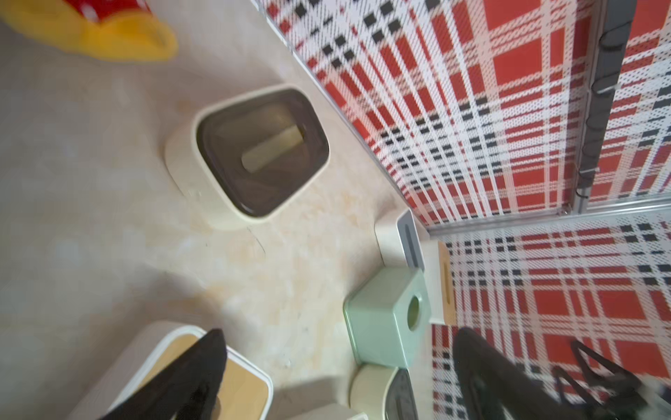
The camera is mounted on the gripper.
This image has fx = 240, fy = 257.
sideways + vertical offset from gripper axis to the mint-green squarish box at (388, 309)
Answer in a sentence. The gripper should go 3.3 inches to the right and 9.2 inches down.
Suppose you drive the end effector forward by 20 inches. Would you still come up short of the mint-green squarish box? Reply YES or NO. NO
